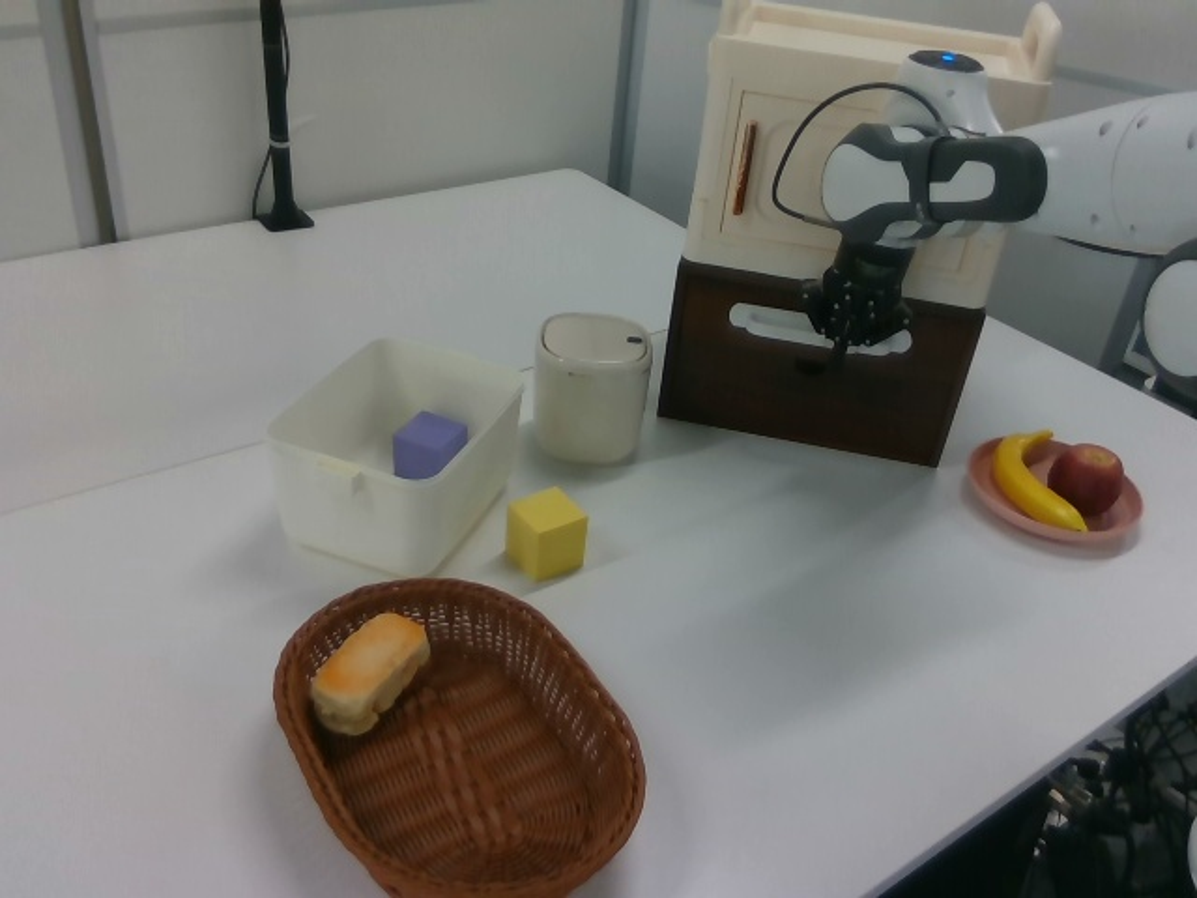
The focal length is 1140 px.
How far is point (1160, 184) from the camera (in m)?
0.74
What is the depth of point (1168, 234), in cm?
75.4
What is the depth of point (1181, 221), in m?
0.73
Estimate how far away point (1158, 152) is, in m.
0.74
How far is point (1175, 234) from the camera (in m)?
0.75
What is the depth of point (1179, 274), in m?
0.66
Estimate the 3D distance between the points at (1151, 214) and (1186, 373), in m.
0.14
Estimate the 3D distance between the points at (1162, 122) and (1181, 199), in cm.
5.7
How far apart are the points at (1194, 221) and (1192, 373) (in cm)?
12.5
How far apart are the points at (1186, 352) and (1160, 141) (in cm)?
16.6
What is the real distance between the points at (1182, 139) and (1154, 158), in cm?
2.1
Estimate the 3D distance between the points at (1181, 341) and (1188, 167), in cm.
13.3
